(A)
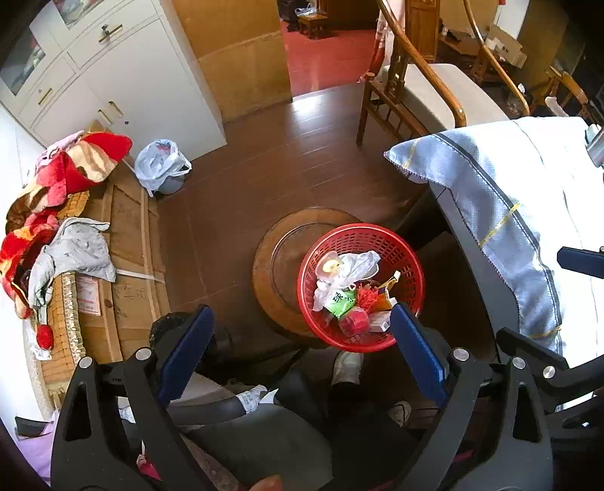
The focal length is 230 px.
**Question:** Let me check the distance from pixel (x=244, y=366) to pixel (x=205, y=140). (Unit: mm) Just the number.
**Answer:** 1130

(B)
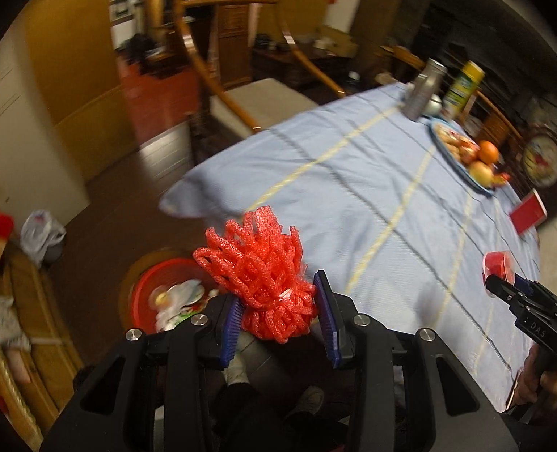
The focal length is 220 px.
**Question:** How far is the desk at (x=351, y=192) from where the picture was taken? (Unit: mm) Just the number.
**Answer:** 326

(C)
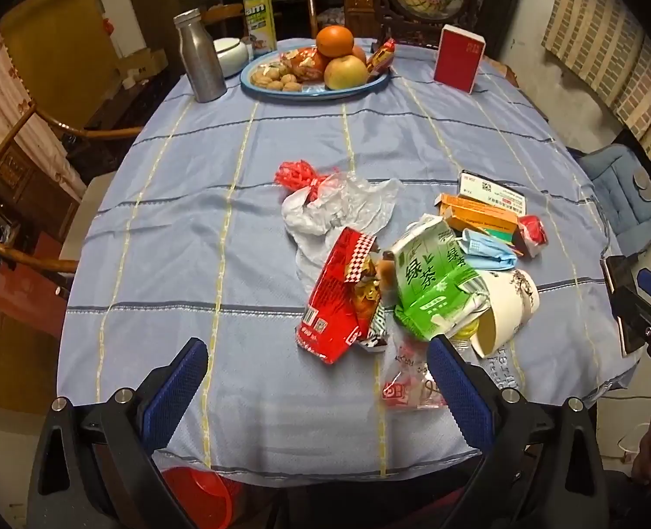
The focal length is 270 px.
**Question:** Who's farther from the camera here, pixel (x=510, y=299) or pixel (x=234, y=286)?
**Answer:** pixel (x=234, y=286)

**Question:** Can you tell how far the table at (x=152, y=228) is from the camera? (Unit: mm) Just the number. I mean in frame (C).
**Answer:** 296

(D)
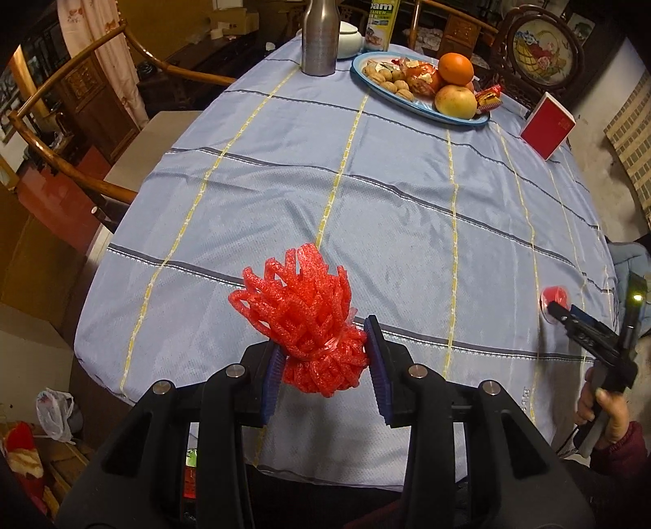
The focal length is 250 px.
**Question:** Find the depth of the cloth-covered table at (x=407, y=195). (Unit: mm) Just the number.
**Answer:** 290

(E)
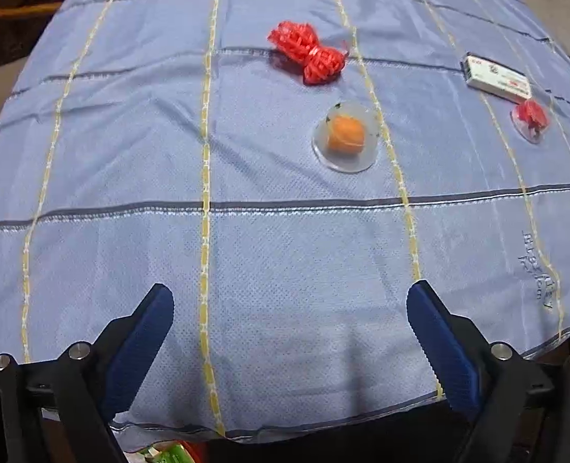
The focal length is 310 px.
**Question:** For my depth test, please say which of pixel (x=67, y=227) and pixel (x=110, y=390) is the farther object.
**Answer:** pixel (x=67, y=227)

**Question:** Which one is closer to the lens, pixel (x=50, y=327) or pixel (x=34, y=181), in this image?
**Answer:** pixel (x=50, y=327)

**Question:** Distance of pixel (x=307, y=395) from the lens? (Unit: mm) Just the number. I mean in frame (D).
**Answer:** 194

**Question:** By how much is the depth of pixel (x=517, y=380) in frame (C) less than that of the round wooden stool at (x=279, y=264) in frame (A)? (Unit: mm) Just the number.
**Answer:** 348

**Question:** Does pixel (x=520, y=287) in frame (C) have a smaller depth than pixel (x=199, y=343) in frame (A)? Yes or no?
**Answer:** No

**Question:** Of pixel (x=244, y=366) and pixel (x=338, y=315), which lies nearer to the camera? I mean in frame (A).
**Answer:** pixel (x=338, y=315)

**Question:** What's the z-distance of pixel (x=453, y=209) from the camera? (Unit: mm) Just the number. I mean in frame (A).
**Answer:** 275

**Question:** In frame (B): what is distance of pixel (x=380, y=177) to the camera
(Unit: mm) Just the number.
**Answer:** 359

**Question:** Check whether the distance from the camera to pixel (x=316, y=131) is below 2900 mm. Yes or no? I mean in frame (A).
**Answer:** Yes

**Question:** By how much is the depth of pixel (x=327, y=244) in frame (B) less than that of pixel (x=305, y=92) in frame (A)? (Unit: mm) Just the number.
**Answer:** 1220

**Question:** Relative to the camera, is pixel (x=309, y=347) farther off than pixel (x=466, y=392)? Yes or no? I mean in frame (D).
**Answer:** Yes

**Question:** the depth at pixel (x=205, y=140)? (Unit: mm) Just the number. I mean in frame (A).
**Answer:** 1099

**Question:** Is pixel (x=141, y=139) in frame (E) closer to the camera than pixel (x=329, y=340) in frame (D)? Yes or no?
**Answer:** No

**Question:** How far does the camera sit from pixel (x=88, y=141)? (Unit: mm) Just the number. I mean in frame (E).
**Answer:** 229

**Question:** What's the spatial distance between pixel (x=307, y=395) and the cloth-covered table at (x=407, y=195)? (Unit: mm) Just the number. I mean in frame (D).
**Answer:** 246

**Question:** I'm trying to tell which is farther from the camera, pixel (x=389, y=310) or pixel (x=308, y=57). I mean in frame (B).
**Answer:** pixel (x=308, y=57)

